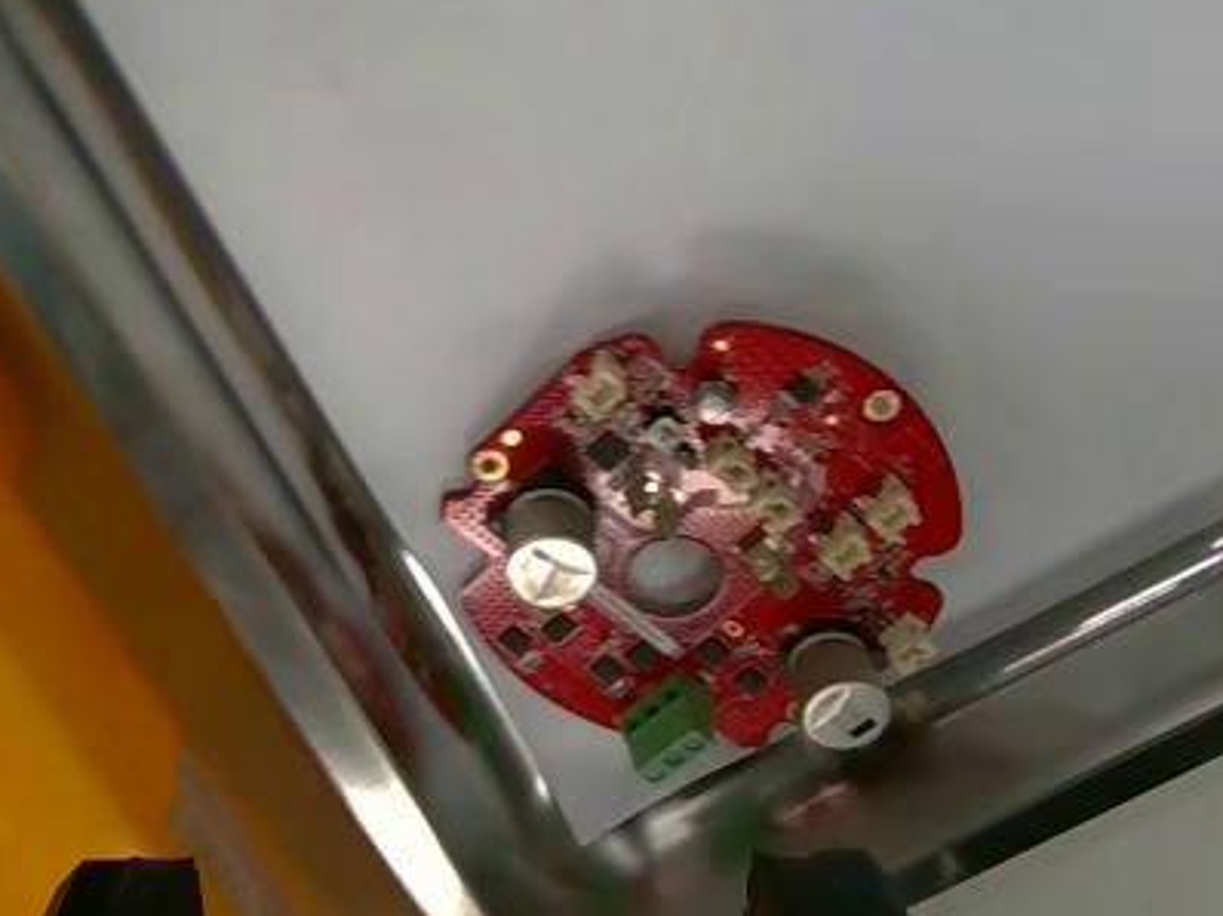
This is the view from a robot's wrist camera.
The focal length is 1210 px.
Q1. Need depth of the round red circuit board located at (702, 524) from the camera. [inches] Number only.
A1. 8.6

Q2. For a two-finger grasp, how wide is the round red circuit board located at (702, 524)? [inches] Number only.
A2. 3.6

